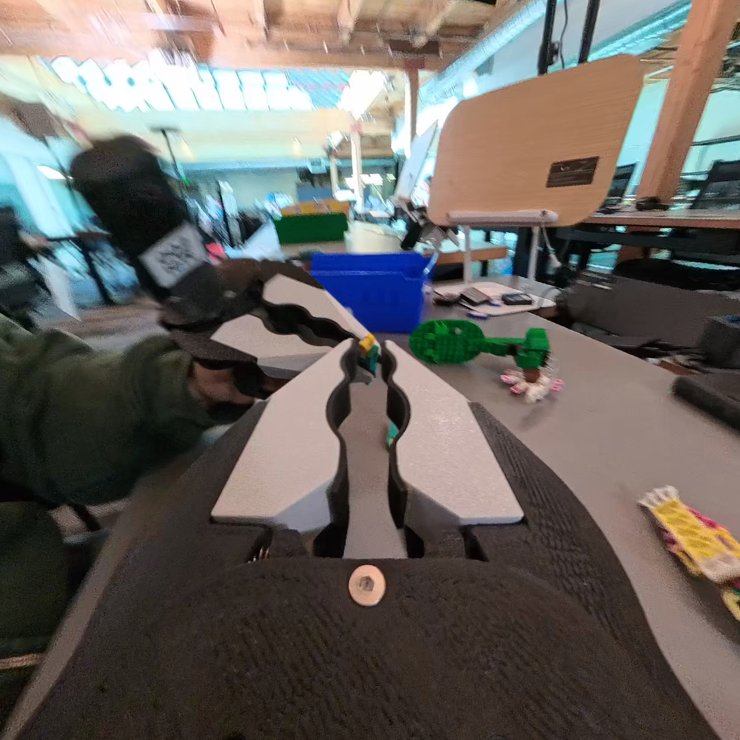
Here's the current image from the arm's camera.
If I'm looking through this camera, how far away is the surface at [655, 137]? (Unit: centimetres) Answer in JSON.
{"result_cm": 215}
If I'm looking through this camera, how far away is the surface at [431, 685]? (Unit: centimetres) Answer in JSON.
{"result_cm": 4}
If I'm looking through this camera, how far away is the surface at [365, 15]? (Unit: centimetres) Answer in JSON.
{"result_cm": 466}
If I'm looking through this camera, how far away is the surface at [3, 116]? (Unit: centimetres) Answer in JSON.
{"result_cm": 424}
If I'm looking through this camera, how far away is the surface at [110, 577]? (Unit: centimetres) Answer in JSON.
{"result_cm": 19}
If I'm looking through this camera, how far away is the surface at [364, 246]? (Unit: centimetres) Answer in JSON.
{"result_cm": 102}
